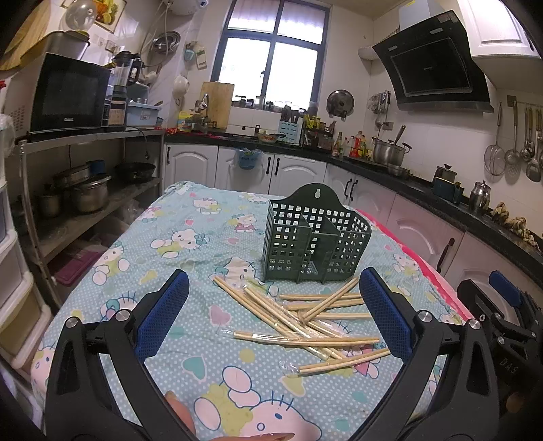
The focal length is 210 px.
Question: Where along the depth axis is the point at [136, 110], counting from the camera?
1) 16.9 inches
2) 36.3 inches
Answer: 2

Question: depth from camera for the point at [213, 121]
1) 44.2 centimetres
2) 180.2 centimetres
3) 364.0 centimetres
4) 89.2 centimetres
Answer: 2

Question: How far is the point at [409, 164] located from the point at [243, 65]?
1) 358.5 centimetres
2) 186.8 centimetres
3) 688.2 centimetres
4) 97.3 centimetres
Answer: 2

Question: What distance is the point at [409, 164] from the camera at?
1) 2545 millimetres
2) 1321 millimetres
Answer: 2

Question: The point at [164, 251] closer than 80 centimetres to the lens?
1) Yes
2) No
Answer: 1

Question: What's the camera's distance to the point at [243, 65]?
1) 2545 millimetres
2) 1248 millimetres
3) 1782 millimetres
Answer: 3

